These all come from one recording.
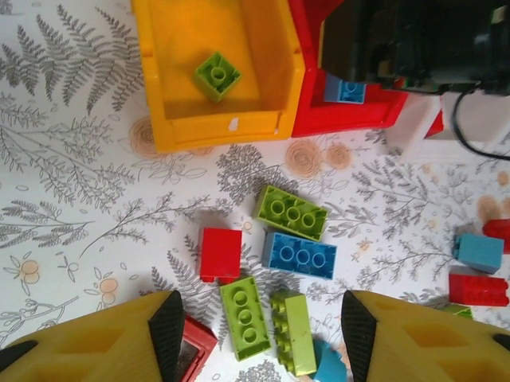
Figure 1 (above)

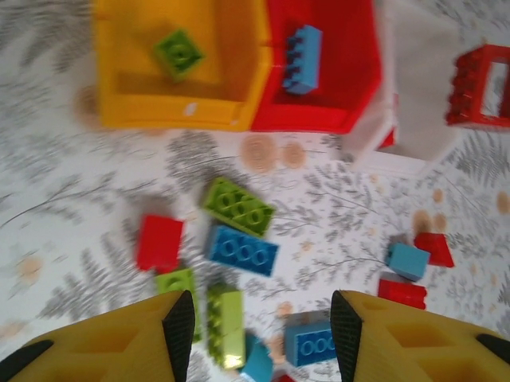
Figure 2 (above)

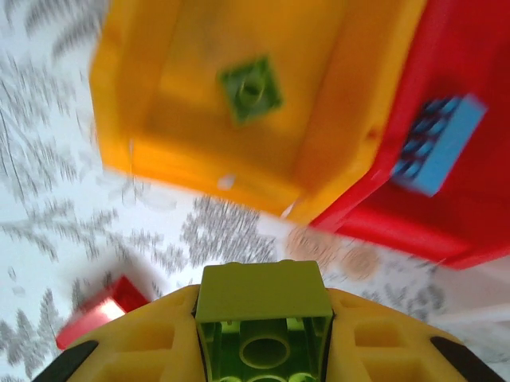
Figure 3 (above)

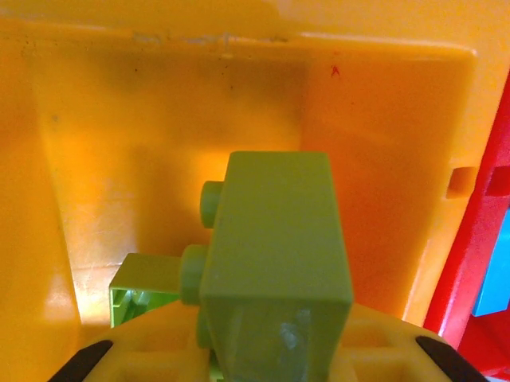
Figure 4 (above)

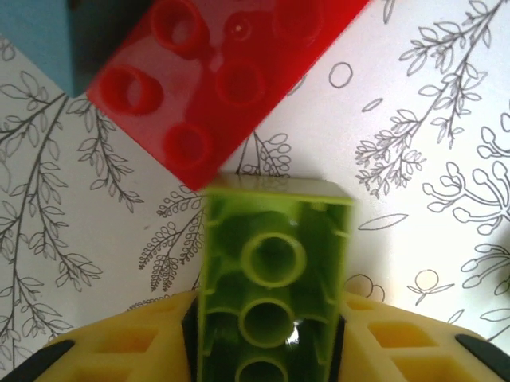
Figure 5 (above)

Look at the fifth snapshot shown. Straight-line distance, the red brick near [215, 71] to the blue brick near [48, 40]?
~33 millimeters
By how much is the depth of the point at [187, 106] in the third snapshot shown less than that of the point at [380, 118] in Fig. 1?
122 millimeters
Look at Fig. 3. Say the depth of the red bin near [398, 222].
~186 millimeters
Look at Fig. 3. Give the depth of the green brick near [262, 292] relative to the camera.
~76 millimeters
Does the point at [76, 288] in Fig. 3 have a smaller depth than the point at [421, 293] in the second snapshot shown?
yes
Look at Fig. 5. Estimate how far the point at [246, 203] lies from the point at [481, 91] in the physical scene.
~67 millimeters
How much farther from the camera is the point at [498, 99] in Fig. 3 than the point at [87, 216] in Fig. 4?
90 millimeters
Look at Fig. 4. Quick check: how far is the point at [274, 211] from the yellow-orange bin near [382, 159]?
~40 millimeters
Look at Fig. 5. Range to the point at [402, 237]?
~88 millimeters
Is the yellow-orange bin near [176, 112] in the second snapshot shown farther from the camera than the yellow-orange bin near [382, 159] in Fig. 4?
yes
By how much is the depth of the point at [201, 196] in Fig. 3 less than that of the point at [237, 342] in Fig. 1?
57 millimeters
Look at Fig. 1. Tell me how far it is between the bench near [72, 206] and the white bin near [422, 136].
~321 millimeters
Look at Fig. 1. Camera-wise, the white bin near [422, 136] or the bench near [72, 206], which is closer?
the bench
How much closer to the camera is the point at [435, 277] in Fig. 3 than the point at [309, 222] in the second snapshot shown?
88 millimeters
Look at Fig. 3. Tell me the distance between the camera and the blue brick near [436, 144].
~195 millimeters
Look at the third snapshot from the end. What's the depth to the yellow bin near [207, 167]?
~160 millimeters
